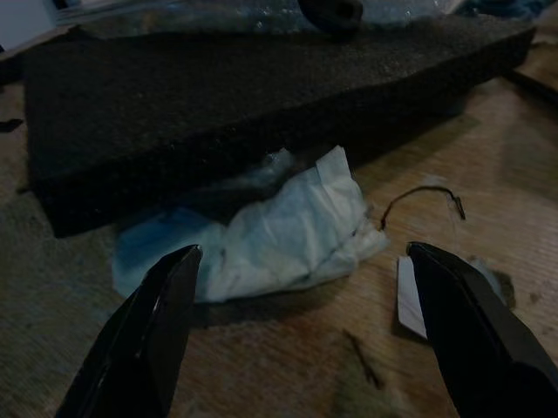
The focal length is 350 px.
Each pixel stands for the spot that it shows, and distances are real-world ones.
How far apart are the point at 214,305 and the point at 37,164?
0.076m

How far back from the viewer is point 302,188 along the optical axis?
5.11 inches

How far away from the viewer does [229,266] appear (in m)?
0.124

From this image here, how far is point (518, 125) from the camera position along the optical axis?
0.196 m

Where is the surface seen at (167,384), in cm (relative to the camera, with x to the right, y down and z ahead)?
(-2.5, 3.9, 7.7)

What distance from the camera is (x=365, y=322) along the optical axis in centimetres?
12.5

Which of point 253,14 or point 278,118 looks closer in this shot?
point 278,118

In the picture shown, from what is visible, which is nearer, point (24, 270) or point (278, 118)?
point (278, 118)

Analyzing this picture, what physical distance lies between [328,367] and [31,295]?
0.129 m

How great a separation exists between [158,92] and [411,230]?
11.7cm

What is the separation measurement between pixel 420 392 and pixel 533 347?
0.053 meters

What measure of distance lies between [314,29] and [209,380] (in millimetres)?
171

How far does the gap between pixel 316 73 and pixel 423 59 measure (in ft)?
0.167

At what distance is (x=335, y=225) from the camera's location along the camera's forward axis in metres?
0.125

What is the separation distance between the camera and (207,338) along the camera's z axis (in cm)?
12.9

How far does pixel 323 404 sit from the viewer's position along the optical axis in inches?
4.27

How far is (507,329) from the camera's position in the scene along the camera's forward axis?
2.69 inches

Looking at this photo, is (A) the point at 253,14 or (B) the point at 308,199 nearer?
(B) the point at 308,199

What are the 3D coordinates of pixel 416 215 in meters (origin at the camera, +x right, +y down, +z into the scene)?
(0.060, 0.005, 0.159)

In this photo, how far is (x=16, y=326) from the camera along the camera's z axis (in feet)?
0.465

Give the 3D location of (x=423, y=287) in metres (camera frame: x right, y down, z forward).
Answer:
(0.040, 0.023, 0.100)
